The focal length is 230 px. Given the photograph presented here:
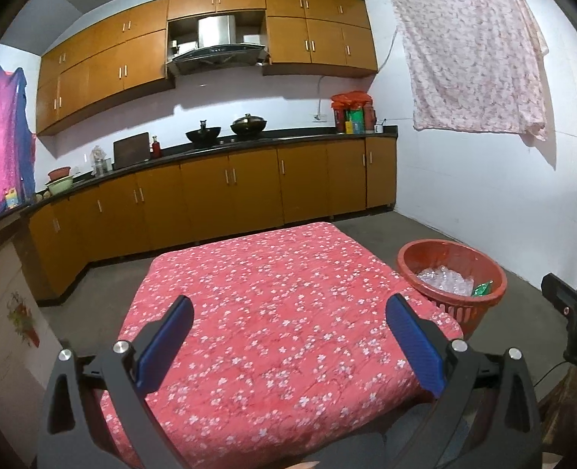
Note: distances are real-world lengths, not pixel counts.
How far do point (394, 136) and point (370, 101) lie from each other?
529mm

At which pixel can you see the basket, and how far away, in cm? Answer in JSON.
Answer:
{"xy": [451, 274], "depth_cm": 45.6}

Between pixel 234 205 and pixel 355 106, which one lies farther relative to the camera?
pixel 355 106

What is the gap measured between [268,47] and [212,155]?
1.122m

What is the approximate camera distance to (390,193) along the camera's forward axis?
2137 millimetres

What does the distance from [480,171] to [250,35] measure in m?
2.395

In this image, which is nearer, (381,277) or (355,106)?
(381,277)

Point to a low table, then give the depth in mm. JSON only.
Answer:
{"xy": [292, 308], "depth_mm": 379}

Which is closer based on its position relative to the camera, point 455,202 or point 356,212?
point 455,202

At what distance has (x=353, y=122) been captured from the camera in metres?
2.022

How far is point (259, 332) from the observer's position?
333 mm

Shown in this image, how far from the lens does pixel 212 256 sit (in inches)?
23.07

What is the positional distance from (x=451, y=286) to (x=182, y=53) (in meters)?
2.160

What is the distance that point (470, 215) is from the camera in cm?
131.8

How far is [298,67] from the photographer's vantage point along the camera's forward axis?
1.794 m

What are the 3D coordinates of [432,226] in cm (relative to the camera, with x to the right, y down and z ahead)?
(124.5, -6.8, 174.7)

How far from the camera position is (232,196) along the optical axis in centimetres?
174.0

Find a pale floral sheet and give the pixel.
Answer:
(478, 61)

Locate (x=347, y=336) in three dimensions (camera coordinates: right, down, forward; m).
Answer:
(0.085, 0.146, 0.305)

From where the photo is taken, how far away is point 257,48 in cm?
146.0
